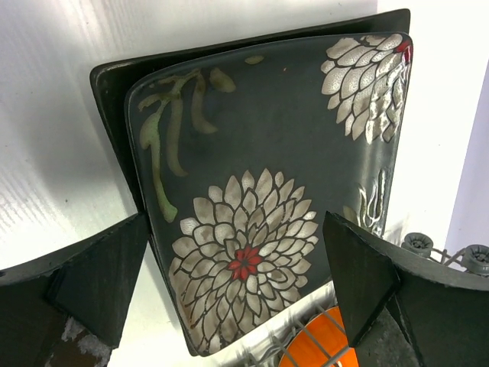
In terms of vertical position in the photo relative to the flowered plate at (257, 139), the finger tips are further down.
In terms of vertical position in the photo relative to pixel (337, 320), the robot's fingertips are further up.
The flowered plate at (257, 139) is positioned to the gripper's right.
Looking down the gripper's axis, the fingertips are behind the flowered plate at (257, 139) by 6 centimeters.
